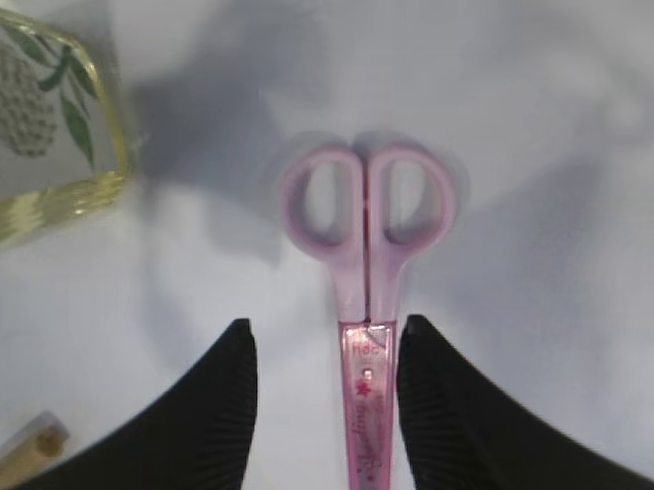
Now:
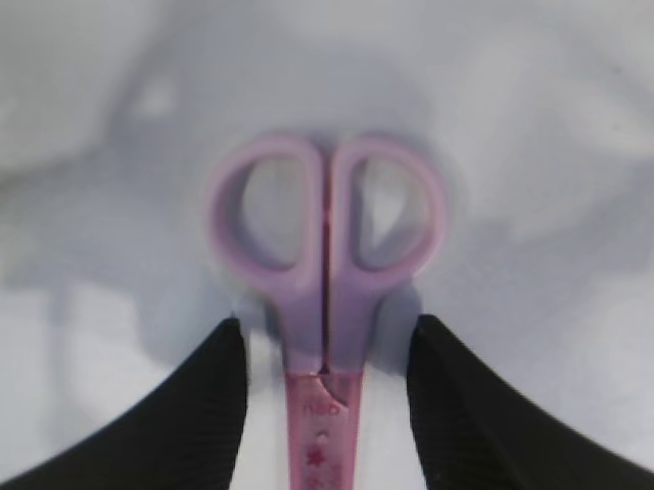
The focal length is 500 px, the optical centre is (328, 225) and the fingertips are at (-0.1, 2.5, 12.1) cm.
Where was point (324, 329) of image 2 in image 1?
[366, 287]
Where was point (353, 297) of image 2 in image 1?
[387, 264]
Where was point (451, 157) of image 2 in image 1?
[458, 159]
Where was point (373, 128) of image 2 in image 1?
[402, 134]
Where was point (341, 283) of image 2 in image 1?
[378, 253]
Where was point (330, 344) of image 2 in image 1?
[371, 299]
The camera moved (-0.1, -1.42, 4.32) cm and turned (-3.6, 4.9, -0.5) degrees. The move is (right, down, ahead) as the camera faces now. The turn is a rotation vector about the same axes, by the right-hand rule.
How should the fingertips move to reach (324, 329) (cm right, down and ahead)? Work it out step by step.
Match in image 1: (366, 287)
Lens distortion: small
Without the rotation = (366, 287) rotated by (3.6, -4.9, 0.5) degrees = (323, 255)
Parallax in y = 255 − 329 = -74 px
Pixels from centre = 255 − 225 = 30 px
Depth = (focal length × move down − pixels from centre × move ahead) ÷ parallax = (500 × (-1.42) − 30 × 4.32) ÷ (-74) = (-710 − 129.6) ÷ (-74) = -839.6 ÷ (-74) = 11.3 cm
Right of the camera = (x − centre x) × depth ÷ focal length = (324 − 328) × 11.3 ÷ 500 = -0.1 cm
Down from the camera = (y − centre y) × depth ÷ focal length = (329 − 225) × 11.3 ÷ 500 = 2.4 cm
Offset = (right, down, depth) − fingertips = (-0.1, 2.4, 11.3) − (-0.1, 2.5, 12.1) = (0.0, -0.1, -0.8) cm
Is that point where the fingertips would close? yes
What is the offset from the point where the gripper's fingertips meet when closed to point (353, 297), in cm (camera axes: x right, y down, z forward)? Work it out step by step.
Match in image 1: (387, 264)
Lens distortion: small
Without the rotation = (387, 264) rotated by (3.6, -4.9, 0.5) degrees = (344, 233)
Parallax in y = 233 − 297 = -64 px
Pixels from centre = 233 − 225 = 8 px
Depth = (focal length × move down − pixels from centre × move ahead) ÷ parallax = (500 × (-1.42) − 8 × 4.32) ÷ (-64) = (-710 − 34.56) ÷ (-64) = -744.56 ÷ (-64) = 11.6 cm
Right of the camera = (x − centre x) × depth ÷ focal length = (353 − 328) × 11.6 ÷ 500 = 0.6 cm
Down from the camera = (y − centre y) × depth ÷ focal length = (297 − 225) × 11.6 ÷ 500 = 1.7 cm
Offset = (right, down, depth) − fingertips = (0.6, 1.7, 11.6) − (-0.1, 2.5, 12.1) = (0.7, -0.8, -0.5) cm
Is that point where the fingertips would close? maybe
